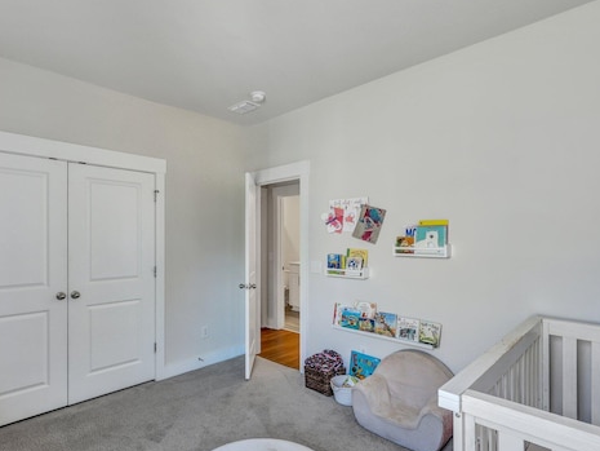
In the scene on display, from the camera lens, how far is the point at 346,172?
3134 millimetres

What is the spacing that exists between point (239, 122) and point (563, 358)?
334cm

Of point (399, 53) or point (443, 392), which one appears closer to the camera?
point (443, 392)

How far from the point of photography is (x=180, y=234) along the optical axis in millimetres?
3344

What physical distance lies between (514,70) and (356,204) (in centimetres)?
135

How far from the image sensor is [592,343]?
197cm

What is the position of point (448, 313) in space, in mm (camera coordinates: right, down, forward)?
(1031, 625, 2550)

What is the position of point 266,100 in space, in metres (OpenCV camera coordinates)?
(-0.33, -1.15, 3.23)

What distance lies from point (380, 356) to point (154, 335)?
6.63 feet

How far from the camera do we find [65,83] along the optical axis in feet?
8.53

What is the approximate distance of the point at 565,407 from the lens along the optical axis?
202cm

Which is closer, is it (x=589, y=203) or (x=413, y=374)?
(x=589, y=203)

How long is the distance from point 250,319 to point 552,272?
2426mm

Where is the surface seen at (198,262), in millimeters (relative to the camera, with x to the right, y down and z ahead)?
(-1071, 391, 3499)

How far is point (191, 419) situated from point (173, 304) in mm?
1151

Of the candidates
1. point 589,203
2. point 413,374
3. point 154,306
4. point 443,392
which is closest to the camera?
point 443,392

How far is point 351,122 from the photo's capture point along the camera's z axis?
10.2 feet

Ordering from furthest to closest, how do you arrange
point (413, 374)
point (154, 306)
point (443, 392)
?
point (154, 306)
point (413, 374)
point (443, 392)

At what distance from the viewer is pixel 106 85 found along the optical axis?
279 centimetres

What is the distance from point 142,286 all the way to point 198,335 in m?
0.82

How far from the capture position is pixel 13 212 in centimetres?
232

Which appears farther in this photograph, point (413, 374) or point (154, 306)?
point (154, 306)

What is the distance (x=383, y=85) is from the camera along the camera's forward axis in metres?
2.92
